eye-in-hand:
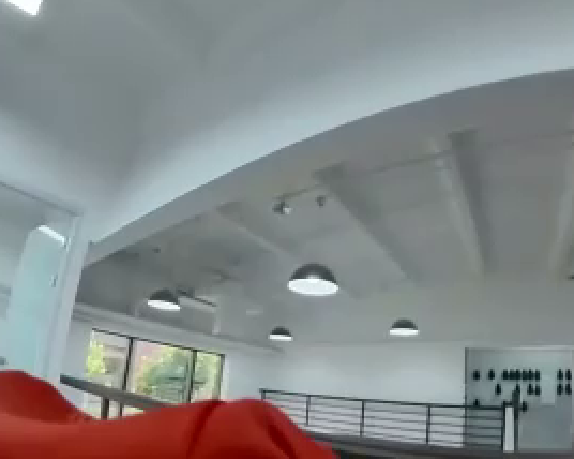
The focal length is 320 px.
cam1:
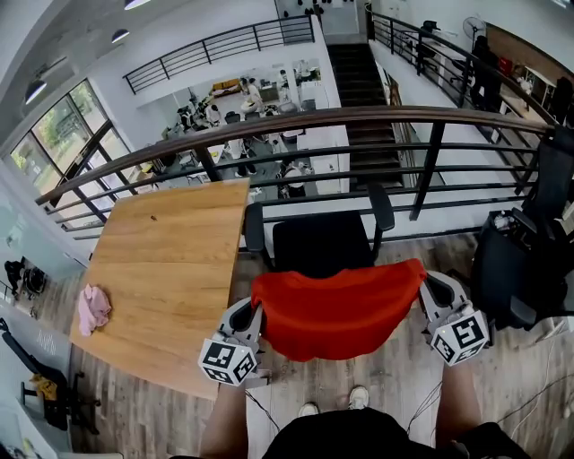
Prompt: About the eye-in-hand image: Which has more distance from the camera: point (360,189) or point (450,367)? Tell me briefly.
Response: Point (450,367), I'd say.

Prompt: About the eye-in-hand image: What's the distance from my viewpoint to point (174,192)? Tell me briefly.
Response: I'd say 7.1 ft.

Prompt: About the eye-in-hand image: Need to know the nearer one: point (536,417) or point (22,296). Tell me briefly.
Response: Point (22,296) is closest.

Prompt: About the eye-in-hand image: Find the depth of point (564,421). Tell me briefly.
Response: Somewhere near 15.5 ft.

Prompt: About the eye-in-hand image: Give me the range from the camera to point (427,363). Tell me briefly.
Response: Depth: 19.5 ft.

